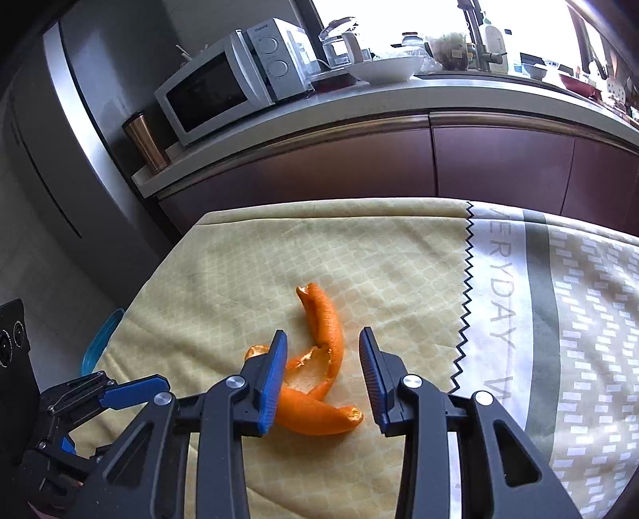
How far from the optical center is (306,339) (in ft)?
0.535

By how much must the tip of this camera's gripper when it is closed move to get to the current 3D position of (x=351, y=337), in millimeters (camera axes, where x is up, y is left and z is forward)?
(-3, -18, 25)

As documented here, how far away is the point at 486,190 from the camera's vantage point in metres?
0.392

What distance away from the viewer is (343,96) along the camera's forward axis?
35.3cm

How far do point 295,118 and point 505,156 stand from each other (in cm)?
40.3

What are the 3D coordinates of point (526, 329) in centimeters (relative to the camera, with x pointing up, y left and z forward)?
(-3.3, -13.0, 11.2)

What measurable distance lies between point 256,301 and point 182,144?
75.3 cm

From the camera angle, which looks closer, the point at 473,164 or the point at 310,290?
the point at 310,290

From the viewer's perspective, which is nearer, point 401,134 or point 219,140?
point 401,134

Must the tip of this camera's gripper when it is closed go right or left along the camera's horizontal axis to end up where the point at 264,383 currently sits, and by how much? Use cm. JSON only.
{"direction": "left", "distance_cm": 2.1}

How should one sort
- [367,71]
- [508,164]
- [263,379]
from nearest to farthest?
[263,379]
[508,164]
[367,71]

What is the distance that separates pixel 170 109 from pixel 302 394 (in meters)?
0.863

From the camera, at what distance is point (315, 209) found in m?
0.251

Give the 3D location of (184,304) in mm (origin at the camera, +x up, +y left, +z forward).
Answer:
(-29, 145, 231)

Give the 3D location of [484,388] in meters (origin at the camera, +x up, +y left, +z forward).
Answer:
(-0.062, -0.091, 0.104)

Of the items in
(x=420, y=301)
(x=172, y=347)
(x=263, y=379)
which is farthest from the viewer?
(x=172, y=347)

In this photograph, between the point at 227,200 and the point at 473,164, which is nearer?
the point at 473,164

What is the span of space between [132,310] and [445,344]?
1.174 feet

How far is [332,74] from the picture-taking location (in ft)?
1.535

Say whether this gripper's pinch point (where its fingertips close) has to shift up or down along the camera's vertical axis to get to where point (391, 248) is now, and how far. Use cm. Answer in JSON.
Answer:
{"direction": "up", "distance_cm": 5.9}

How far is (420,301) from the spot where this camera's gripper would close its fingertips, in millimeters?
73

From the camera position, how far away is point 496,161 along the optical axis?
1.118 feet

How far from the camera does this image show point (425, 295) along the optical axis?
6.11 inches

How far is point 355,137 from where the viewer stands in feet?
1.273

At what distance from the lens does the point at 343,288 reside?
0.181 metres

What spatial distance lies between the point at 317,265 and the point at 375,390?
135 mm
